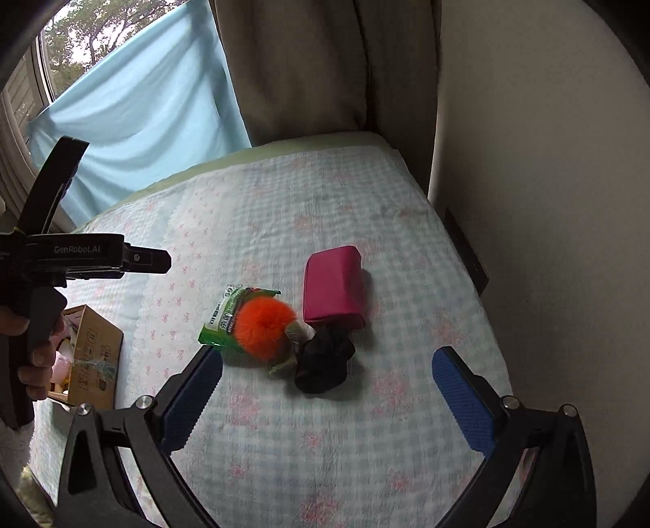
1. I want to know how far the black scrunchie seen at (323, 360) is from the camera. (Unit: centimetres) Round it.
about 23 centimetres
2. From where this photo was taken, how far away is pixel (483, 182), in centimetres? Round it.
about 44 centimetres
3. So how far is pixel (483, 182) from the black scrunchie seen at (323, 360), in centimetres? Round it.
about 50 centimetres
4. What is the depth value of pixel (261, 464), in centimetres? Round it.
about 21 centimetres
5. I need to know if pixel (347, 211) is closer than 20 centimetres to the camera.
nope
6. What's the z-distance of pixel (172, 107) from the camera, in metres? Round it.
about 0.64 metres
